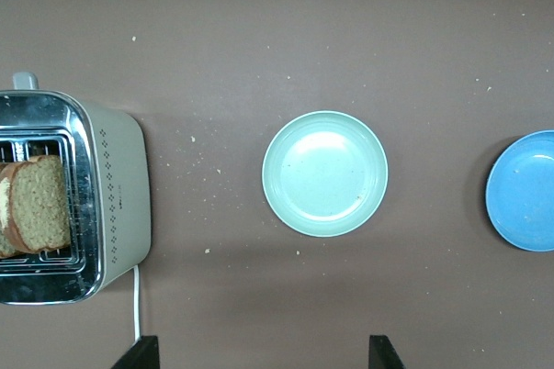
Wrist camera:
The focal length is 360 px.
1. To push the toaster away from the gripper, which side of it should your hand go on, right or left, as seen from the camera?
right
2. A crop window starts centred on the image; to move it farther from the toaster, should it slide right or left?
right
